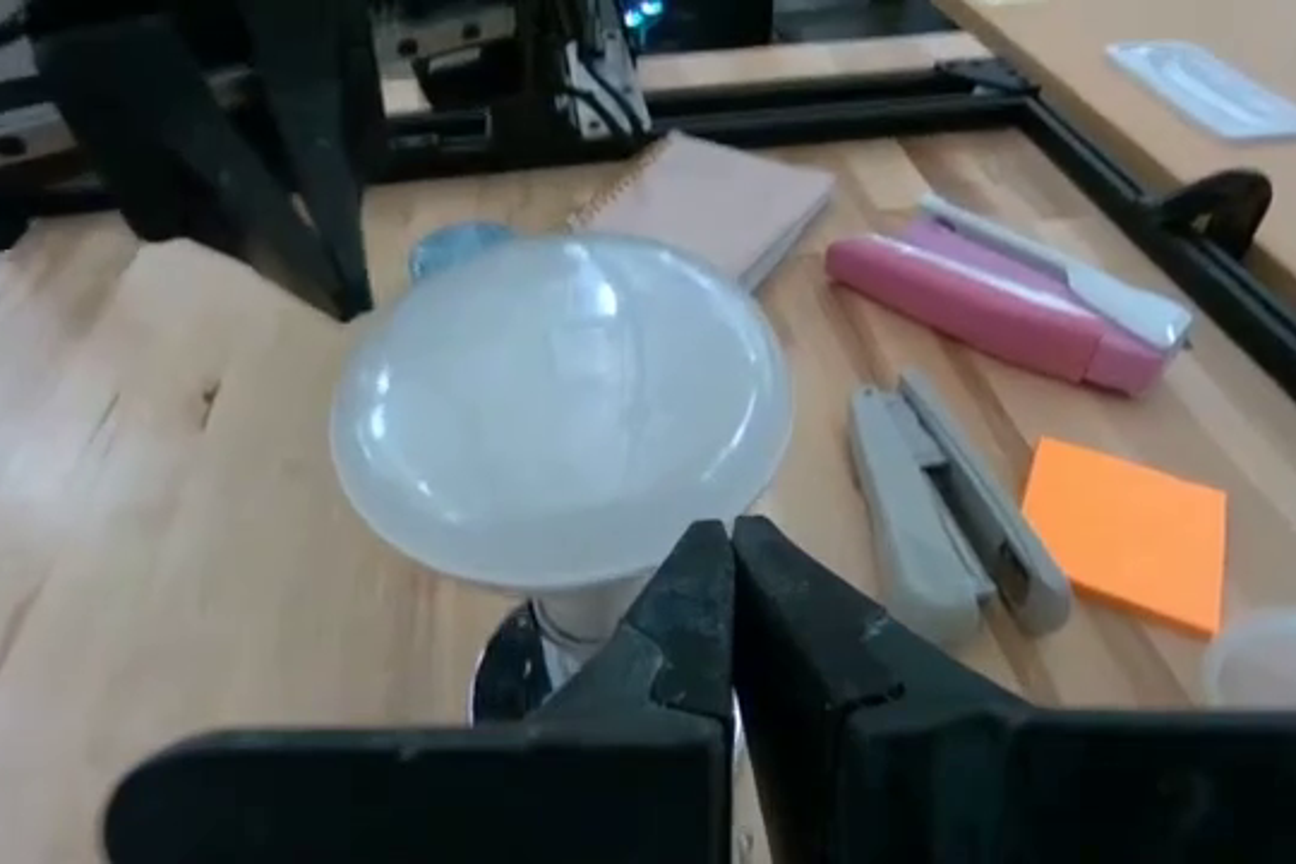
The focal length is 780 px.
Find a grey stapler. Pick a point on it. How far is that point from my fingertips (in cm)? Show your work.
Where the fingertips would meet: pixel (733, 563), depth ~ 10.9 cm
Grey stapler: pixel (958, 548), depth ~ 28.9 cm
Forward = object depth - fingertip depth = 28.9 - 10.9 = 18.0 cm
Right of the fingertips ~ 10.1 cm
Down from the fingertips ~ 2.5 cm
Total distance = sqrt(forward**2 + right**2 + down**2) = sqrt(18.0**2 + 10.1**2 + 2.5**2) = 20.8 cm
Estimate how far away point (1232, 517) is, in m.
0.326
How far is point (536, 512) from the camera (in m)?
0.132
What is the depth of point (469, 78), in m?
0.246
